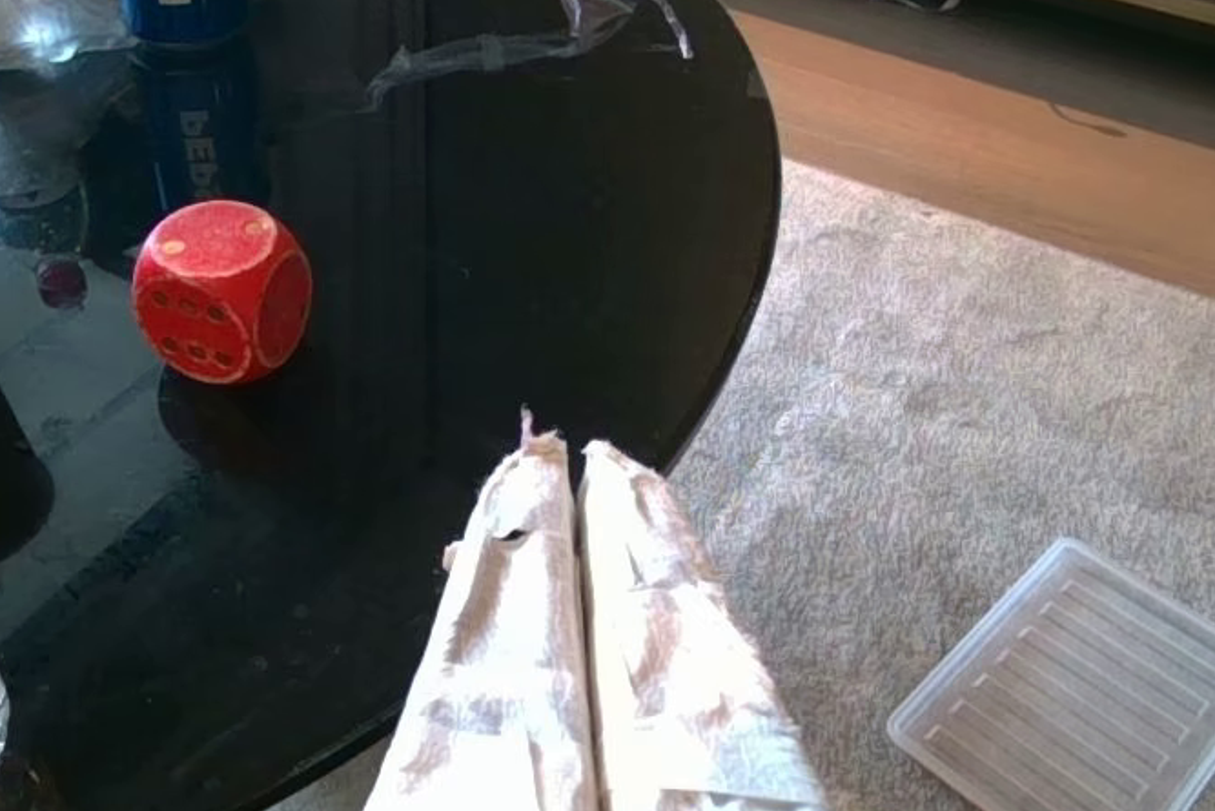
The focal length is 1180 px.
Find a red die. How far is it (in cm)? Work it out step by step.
Location: (217, 268)
Edges: (223, 201), (223, 381)
Span in pixels = 381 - 201 = 180 px
Physical span: about 6.6 cm
Distance from the camera = focal length * physical span / span in pixels = 1180 * 6.6 / 180 = 43.3 cm
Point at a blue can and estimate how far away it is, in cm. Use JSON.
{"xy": [177, 0], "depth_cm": 59.0}
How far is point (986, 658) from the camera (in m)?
0.901
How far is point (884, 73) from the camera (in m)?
1.492
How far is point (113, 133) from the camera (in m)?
0.561
